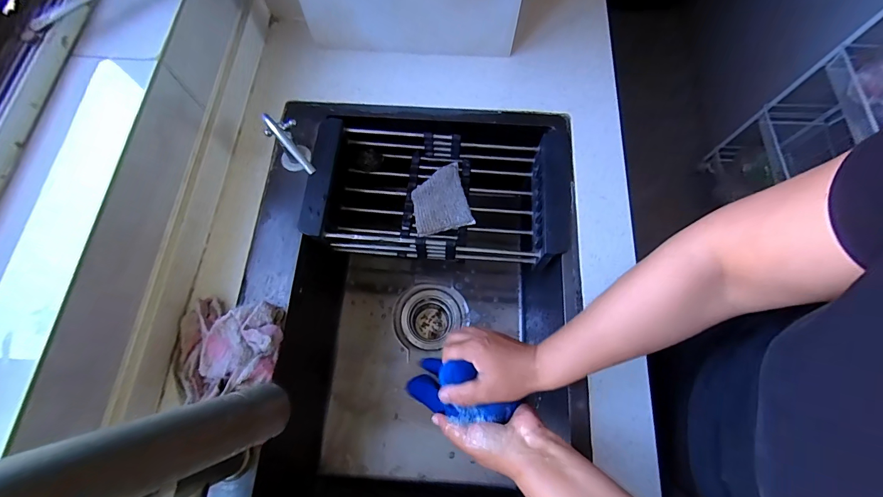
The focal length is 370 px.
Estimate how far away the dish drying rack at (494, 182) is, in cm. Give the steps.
Endpoints: (306, 182), (571, 196)
Physical size: about 41.1 cm
Apparent size = sqrt((571 - 306)^2 + (196 - 182)^2) = 265 px
Distance from the camera = focal length * physical size / apparent size = 370 * 41.1 / 265 = 57.4 cm
